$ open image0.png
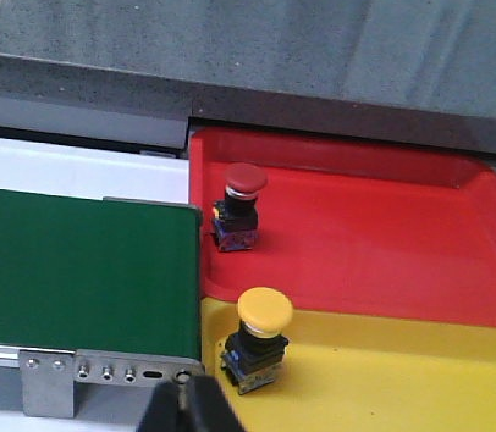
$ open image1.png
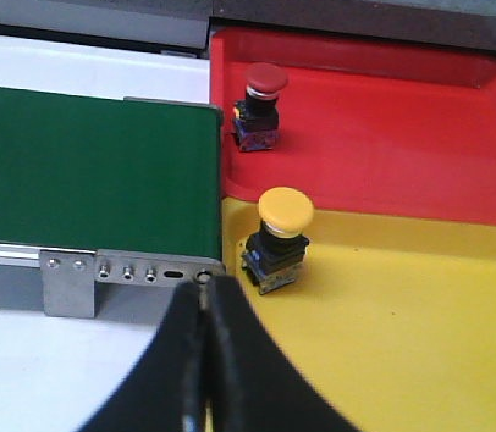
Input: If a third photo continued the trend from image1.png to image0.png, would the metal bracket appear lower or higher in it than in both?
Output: lower
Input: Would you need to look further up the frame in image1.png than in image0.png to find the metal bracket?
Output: yes
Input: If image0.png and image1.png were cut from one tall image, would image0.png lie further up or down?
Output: up
